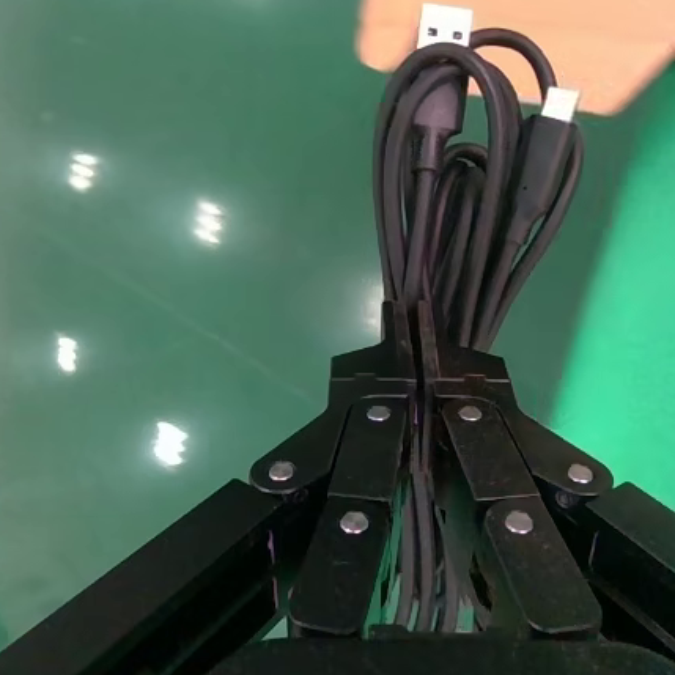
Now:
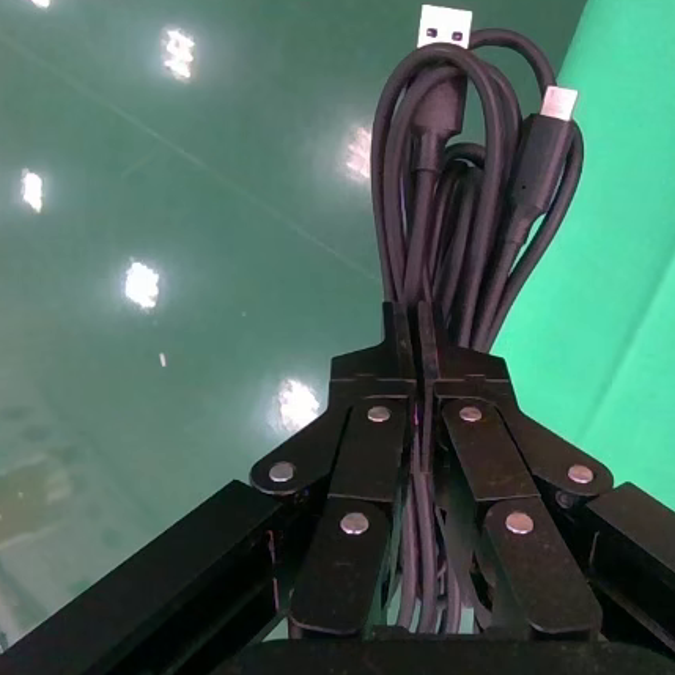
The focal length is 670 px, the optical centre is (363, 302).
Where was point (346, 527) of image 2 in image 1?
on the gripper
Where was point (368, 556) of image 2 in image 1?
on the gripper
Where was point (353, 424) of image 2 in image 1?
on the gripper
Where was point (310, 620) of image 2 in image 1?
on the gripper
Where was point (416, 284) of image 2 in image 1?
on the gripper
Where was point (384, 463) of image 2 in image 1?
on the gripper
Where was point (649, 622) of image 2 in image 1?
on the gripper
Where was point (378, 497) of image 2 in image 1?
on the gripper
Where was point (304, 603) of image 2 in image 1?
on the gripper
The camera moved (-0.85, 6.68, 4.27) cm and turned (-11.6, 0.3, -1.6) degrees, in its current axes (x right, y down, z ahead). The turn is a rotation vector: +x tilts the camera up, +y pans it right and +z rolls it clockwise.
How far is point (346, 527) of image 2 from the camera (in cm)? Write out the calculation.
Same point in image 1: it moves with the camera, so can't triangulate
Depth by eye ≈ 8.9 cm
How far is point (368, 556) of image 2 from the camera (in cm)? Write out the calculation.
Same point in image 1: it moves with the camera, so can't triangulate
Depth by eye ≈ 8.4 cm
